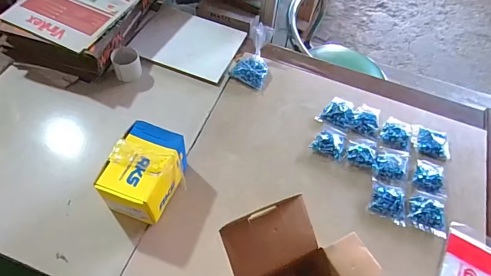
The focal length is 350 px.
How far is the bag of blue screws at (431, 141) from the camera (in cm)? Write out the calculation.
Edges: (412, 138), (449, 148)
Real size ≈ 8.4 cm
Apparent size = √((449 − 412)² + (148 − 138)²) = 38 px
Depth = focal length × real size ÷ apparent size = 350 × 8.4 ÷ 38 = 77.4 cm
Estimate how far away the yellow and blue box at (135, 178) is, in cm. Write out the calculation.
Edges: (166, 129), (119, 213)
Real size ≈ 17.4 cm
Apparent size = √((166 − 119)² + (213 − 129)²) = 96 px
Depth = focal length × real size ÷ apparent size = 350 × 17.4 ÷ 96 = 63.4 cm
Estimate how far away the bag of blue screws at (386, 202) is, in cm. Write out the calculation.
Edges: (372, 178), (404, 226)
Real size ≈ 11.4 cm
Apparent size = √((404 − 372)² + (226 − 178)²) = 58 px
Depth = focal length × real size ÷ apparent size = 350 × 11.4 ÷ 58 = 68.8 cm
